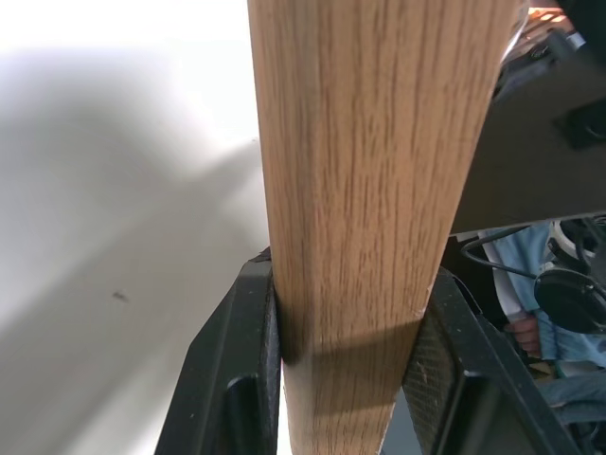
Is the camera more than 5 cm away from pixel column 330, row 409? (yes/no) yes
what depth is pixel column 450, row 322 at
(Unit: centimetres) 6.5 cm
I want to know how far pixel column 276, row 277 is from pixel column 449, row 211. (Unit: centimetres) 3.2 cm
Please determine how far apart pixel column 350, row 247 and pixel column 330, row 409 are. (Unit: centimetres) 4.7 cm
